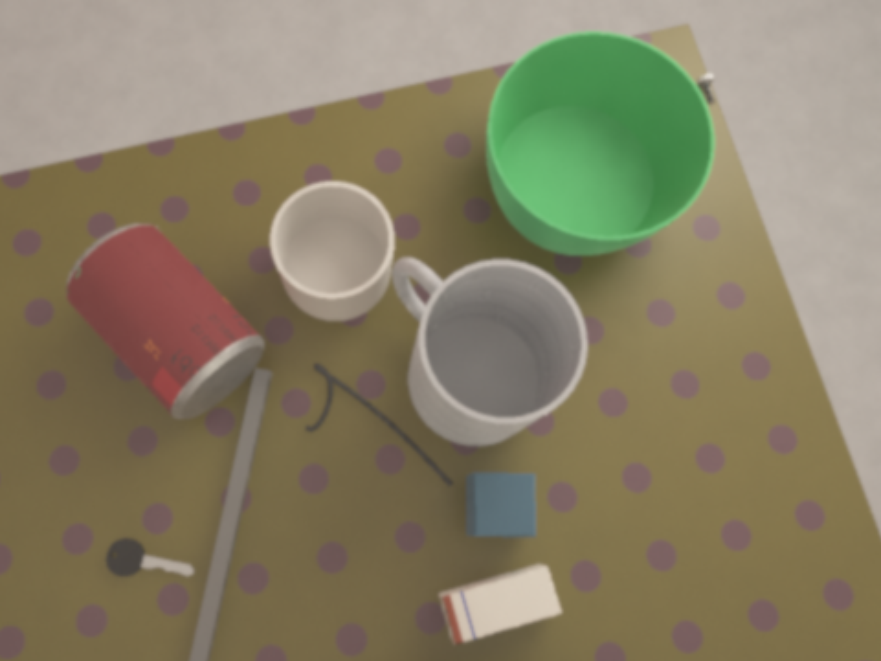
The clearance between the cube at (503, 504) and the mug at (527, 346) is 0.021m.
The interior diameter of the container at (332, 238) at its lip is 0.072m.
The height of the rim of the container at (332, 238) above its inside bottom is 0.051m.
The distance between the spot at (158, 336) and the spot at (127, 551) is 0.147m.
